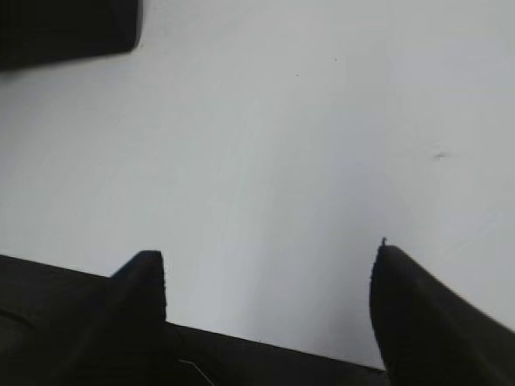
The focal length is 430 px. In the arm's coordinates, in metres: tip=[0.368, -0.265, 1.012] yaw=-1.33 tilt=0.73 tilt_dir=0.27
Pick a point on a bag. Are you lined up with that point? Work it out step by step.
Bag: at (64, 30)
Spot straight below the gripper: (274, 311)
Offset right in the image ≈ -0.178 m
Offset up in the image ≈ 0.237 m
Image right, in the arm's axes = (cos(yaw), sin(yaw)) = (cos(-1.33), sin(-1.33)) = (0.238, -0.971)
Image up, in the arm's axes = (-sin(yaw), cos(yaw)) = (0.971, 0.238)
Move = offset right × image right + offset up × image up = -0.178 × (0.238, -0.971) + 0.237 × (0.971, 0.238) = (0.188, 0.229) m
New position = tip + move = (0.368, -0.265) + (0.188, 0.229) = (0.556, -0.036) m
Distance to move = √(0.188² + 0.229²) = 0.296 m
Lined up (within 0.02 m)? 0.296 ≥ 0.02, so no
